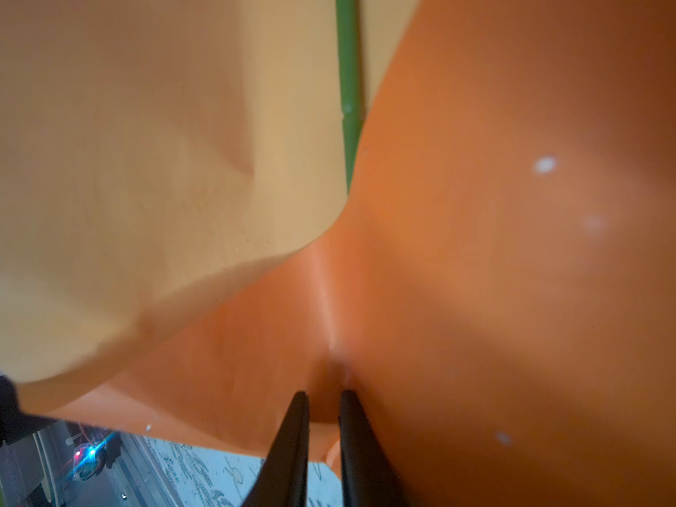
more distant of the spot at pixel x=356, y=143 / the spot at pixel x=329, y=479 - the spot at pixel x=329, y=479
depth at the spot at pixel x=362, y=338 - 8.8 cm
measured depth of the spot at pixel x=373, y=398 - 8.8 cm
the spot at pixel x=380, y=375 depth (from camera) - 8.6 cm
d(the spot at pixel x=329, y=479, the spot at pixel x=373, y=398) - 4.9 cm
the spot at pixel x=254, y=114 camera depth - 7.5 cm
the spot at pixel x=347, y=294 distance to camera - 8.7 cm
